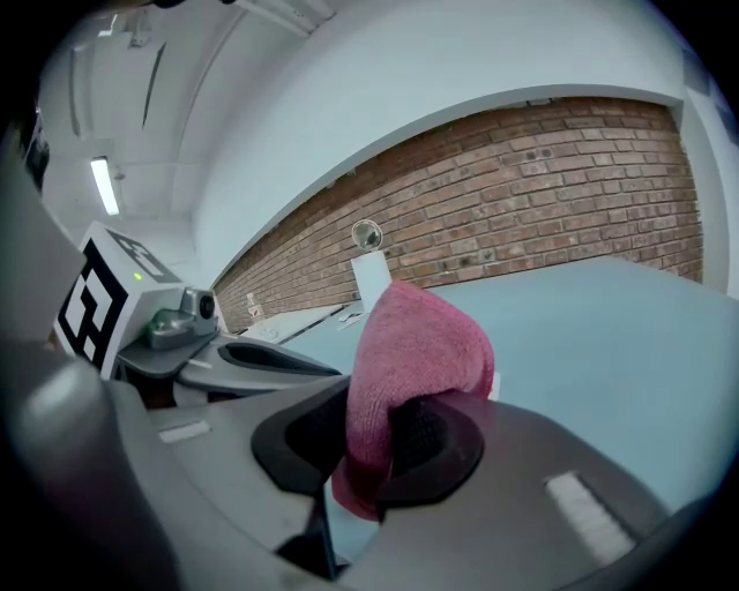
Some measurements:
I'm wondering how far the cloth at (416, 348) is from pixel (241, 240).
(A) 0.60 meters
(B) 2.95 meters
(C) 1.73 meters
(D) 1.02 meters
Answer: (C) 1.73 meters
What's the distance to the cloth at (416, 348) from the camera position?
(A) 0.04 meters
(B) 0.07 meters
(C) 0.13 meters
(D) 0.22 meters
Answer: (B) 0.07 meters
Which has more distance from the camera: pixel (515, 298) or pixel (417, 382)?
(A) pixel (515, 298)
(B) pixel (417, 382)
Answer: (A) pixel (515, 298)
Distance of pixel (234, 289) relative to pixel (322, 284)?
(A) 1.73 meters
(B) 3.15 meters
(C) 10.46 meters
(D) 5.74 meters
Answer: (A) 1.73 meters
